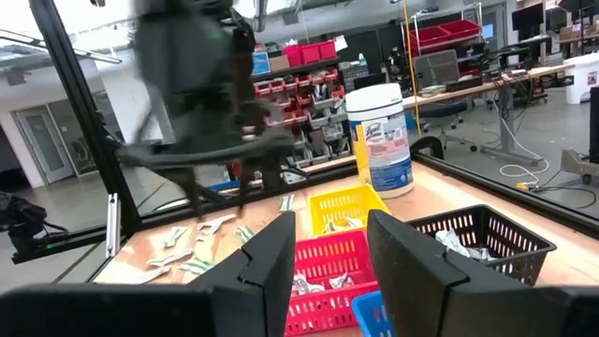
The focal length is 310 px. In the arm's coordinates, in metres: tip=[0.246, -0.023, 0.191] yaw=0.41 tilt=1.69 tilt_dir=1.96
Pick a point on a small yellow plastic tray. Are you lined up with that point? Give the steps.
Small yellow plastic tray: pixel (350, 201)
Going straight down, the gripper lands: below the image
Error right in the image ~ 0.041 m
Error up in the image ~ 0.400 m
Image right, in the arm's axes = (cos(yaw), sin(yaw)) = (cos(0.41), sin(0.41)) = (0.917, 0.399)
Image up, in the arm's axes = (-sin(yaw), cos(yaw)) = (-0.399, 0.917)
Move = error right * image right + error up * image up = 0.041 * (0.917, 0.399) + 0.400 * (-0.399, 0.917) = (-0.122, 0.383) m
Target = tip + move = (0.246, -0.023) + (-0.122, 0.383) = (0.124, 0.360) m
Distance to move = sqrt((-0.122)**2 + 0.383**2) = 0.402 m
Lined up (within 0.02 m)? 0.402 >= 0.02, so no
